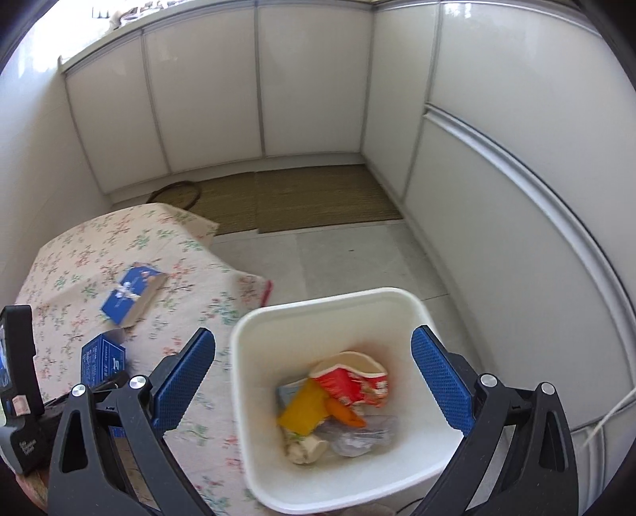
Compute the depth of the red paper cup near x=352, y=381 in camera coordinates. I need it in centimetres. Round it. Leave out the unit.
36
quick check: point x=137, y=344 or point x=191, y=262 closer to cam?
point x=137, y=344
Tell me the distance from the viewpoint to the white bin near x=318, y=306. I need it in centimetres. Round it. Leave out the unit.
27
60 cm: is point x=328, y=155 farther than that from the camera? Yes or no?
Yes
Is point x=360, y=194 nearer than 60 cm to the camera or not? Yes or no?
No
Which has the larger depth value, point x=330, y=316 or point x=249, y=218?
point x=249, y=218
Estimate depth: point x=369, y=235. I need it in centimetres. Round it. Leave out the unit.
73
